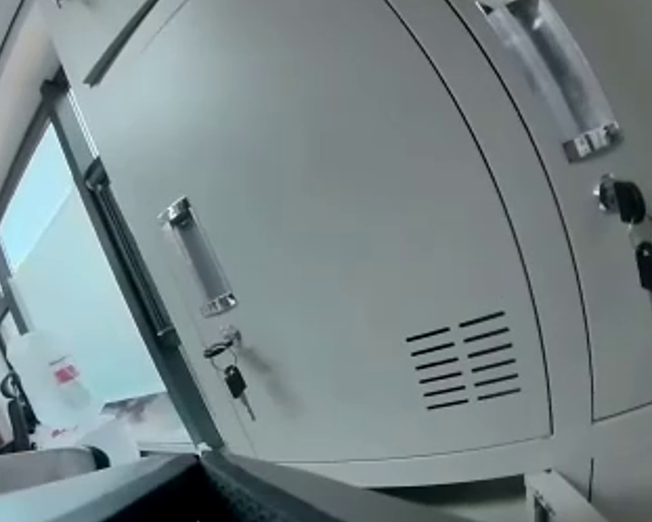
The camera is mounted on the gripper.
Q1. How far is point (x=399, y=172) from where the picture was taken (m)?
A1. 0.207 m.

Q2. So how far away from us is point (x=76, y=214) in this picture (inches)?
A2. 51.4 in.

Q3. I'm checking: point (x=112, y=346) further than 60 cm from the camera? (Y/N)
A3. Y.

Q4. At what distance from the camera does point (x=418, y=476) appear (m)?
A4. 0.236 m.

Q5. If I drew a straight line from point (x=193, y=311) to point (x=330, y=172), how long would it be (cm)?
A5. 17.2 cm.

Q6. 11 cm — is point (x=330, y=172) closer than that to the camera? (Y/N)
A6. N.

